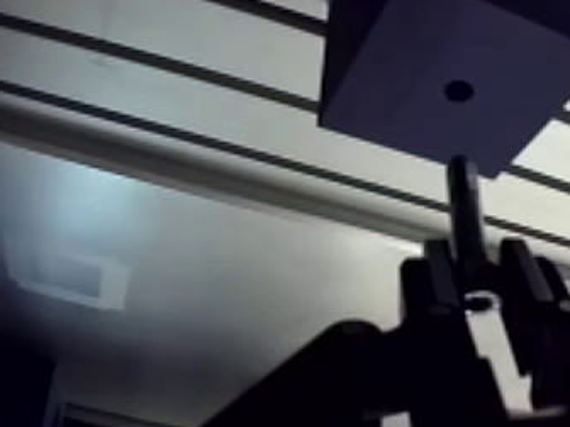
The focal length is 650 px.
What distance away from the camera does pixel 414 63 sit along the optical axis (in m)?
0.200

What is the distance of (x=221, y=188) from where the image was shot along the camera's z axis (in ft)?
1.240

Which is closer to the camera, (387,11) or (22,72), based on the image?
(387,11)

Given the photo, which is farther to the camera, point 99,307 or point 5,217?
point 99,307

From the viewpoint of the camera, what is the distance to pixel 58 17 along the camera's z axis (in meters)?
0.288

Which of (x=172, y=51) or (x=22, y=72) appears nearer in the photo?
(x=172, y=51)

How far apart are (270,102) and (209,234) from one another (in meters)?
0.118

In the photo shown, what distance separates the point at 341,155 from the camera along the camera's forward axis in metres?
0.352

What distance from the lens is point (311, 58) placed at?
297 millimetres

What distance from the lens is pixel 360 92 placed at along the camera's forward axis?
214 mm

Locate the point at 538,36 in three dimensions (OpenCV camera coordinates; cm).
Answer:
(7.7, -5.5, 18.5)

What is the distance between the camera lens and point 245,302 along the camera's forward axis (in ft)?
1.607

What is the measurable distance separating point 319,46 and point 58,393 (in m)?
0.566

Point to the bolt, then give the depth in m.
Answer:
(463, 205), 0.182 m

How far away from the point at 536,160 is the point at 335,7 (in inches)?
6.33

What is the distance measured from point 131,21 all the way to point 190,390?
48.0 cm

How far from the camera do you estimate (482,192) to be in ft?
1.207

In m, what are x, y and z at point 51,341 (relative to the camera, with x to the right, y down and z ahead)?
(-0.233, 0.126, 0.610)
